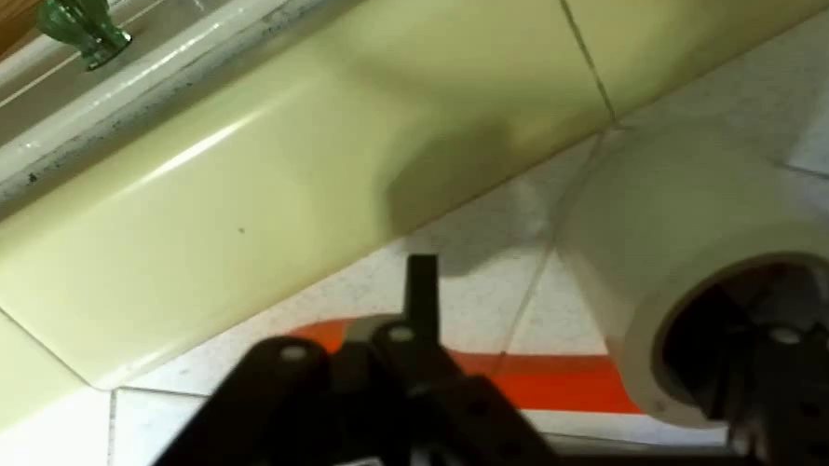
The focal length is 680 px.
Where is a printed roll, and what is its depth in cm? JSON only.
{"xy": [687, 221], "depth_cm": 13.7}
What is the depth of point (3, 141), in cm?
27.3
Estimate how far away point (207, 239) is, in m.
0.168
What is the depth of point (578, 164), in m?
0.174
